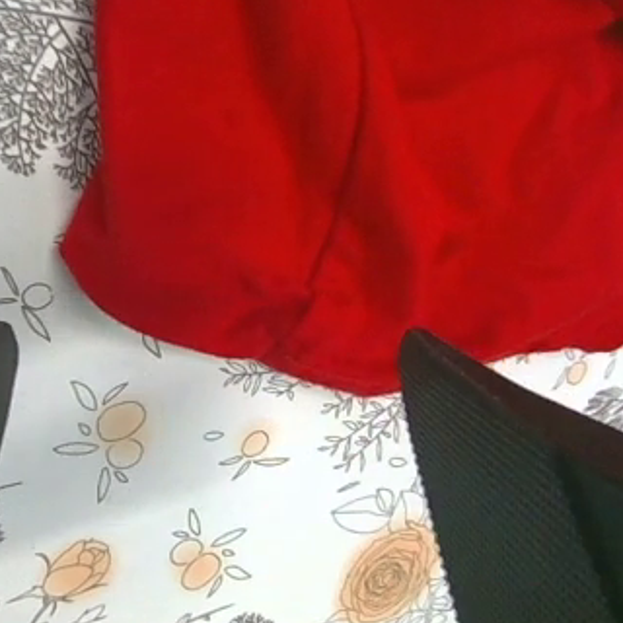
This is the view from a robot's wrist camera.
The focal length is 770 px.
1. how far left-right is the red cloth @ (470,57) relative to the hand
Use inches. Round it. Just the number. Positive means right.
3
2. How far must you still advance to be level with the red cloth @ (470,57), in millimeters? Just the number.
81
